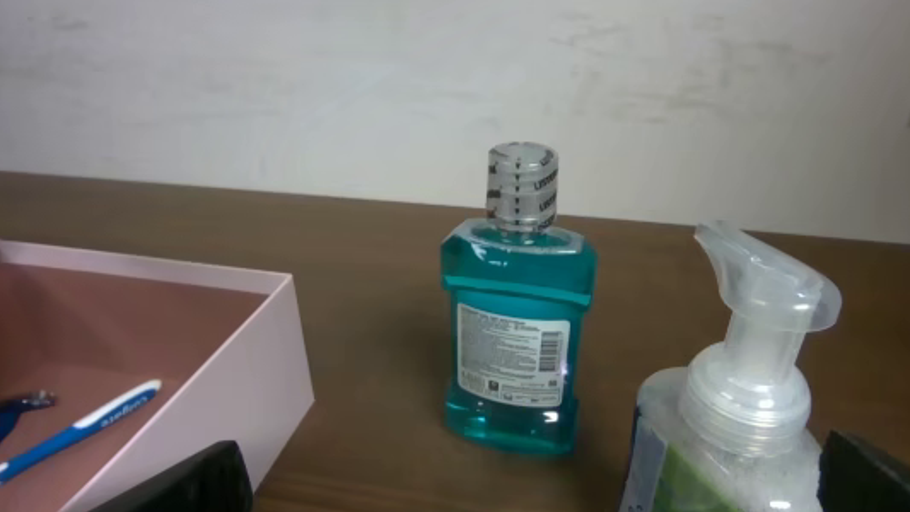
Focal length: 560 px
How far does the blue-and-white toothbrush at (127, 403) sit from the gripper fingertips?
About 33.3 centimetres

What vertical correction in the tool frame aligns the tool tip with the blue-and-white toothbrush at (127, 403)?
Down: 14.0 centimetres

